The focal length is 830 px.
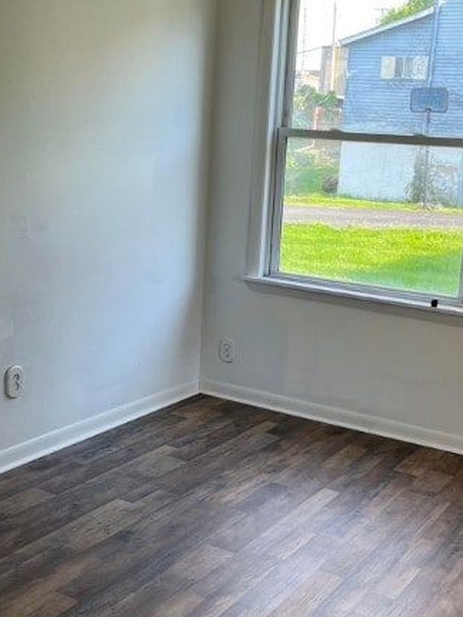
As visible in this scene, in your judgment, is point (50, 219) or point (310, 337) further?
point (310, 337)

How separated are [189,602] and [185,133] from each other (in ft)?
7.91

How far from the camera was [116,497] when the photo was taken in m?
3.18

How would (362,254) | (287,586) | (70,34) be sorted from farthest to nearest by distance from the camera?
(362,254), (70,34), (287,586)

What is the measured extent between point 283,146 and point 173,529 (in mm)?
2099

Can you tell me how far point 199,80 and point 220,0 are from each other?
16.0 inches

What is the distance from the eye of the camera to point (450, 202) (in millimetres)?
3820

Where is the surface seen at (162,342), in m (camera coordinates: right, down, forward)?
(-0.35, 0.17, 4.22)

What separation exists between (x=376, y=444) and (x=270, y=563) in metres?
1.32

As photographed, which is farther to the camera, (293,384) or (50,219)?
(293,384)

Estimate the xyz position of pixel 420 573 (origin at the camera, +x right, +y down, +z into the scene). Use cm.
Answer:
(64, 89, 275)

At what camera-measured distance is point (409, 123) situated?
12.7 feet

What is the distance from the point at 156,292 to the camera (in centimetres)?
412

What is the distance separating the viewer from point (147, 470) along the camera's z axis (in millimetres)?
3451

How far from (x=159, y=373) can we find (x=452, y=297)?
58.7 inches

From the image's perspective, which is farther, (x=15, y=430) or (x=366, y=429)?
(x=366, y=429)

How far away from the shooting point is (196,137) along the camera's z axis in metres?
4.23

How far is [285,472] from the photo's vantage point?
353 centimetres

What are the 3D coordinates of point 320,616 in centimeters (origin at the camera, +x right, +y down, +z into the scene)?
(27, 92, 245)

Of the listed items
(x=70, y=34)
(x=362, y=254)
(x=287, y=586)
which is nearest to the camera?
(x=287, y=586)

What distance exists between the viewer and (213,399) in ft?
14.6

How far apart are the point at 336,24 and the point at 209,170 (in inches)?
37.1

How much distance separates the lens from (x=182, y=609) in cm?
244
